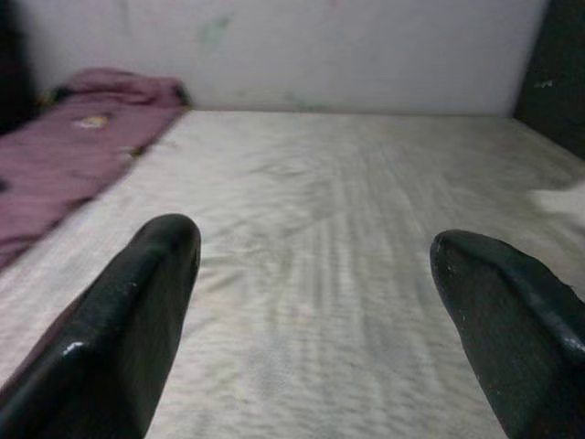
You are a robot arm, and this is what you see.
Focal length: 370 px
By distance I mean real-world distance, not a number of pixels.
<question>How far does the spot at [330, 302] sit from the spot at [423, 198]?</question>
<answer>0.427 m</answer>
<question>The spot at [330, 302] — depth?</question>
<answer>0.588 m</answer>
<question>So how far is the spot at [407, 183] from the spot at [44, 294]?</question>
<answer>0.805 m</answer>
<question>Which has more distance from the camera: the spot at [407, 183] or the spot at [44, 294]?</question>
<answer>The spot at [407, 183]</answer>
